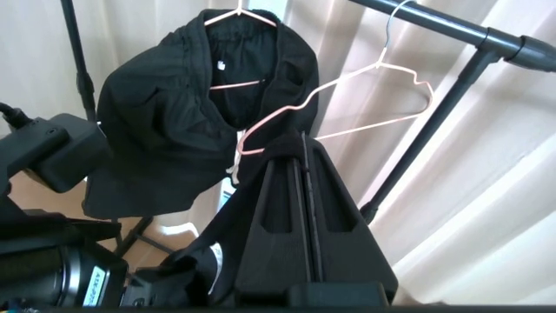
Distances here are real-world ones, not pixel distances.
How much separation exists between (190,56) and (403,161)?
40.3 cm

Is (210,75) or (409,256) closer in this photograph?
(210,75)

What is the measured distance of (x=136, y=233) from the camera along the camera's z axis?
1275 millimetres

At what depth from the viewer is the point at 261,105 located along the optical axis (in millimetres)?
593

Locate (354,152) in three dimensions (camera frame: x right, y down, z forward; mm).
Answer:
(222, -16, 823)

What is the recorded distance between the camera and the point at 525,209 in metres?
0.702

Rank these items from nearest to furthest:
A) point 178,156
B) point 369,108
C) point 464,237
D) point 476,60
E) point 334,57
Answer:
point 476,60, point 178,156, point 334,57, point 369,108, point 464,237

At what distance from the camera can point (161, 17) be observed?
28.24 inches

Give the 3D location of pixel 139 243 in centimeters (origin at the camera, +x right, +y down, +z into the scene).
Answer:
(-63.3, 38.9, 126.7)

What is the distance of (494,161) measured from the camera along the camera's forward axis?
25.67 inches

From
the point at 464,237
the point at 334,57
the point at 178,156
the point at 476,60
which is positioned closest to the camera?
the point at 476,60

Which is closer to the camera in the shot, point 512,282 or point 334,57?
point 334,57

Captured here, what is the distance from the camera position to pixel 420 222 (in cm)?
84.7

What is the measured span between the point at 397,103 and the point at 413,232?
0.434 metres

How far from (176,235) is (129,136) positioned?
982 millimetres

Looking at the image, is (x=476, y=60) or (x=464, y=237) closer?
(x=476, y=60)

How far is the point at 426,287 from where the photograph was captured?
3.269ft

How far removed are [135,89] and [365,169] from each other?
610 mm

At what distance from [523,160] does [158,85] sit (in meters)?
0.756

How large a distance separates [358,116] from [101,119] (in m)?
0.583

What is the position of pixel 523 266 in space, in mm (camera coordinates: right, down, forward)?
(702, 311, 805)

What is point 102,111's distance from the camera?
0.442 metres

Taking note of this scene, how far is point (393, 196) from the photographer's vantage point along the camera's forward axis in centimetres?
90.1
